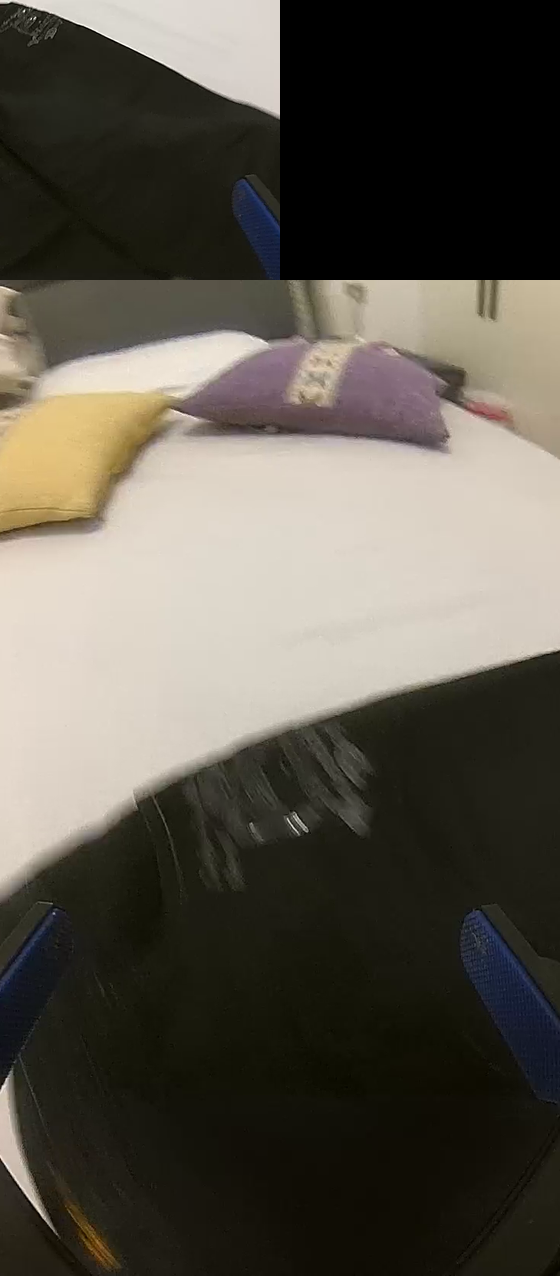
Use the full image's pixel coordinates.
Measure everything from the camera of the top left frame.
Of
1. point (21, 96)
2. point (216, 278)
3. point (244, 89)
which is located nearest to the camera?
point (216, 278)

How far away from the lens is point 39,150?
0.902 feet

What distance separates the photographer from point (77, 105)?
1.021 feet

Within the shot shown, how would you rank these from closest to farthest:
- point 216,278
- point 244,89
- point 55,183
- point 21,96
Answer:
point 216,278, point 55,183, point 21,96, point 244,89

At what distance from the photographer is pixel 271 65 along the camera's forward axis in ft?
1.365

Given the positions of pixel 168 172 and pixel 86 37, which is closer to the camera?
pixel 168 172

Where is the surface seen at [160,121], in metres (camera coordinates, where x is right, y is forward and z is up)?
(0.020, 0.300, 0.018)

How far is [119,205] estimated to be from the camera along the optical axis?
252mm

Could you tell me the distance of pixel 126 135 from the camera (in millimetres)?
290

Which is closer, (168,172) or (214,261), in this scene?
(214,261)

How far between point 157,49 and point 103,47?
108 mm

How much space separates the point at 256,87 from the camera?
393mm

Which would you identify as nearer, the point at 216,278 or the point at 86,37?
the point at 216,278

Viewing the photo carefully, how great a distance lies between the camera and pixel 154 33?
458mm

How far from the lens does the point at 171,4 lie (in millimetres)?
506

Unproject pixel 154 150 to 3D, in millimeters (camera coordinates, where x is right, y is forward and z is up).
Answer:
(13, 281, -9)

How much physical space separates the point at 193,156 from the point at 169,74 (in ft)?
0.369

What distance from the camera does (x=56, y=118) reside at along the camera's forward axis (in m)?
0.299

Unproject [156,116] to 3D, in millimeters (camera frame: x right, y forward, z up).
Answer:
(17, 304, 24)

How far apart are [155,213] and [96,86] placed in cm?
15.5

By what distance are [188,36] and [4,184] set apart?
1.137ft

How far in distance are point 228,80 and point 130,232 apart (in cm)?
25.7

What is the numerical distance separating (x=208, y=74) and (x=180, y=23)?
122mm
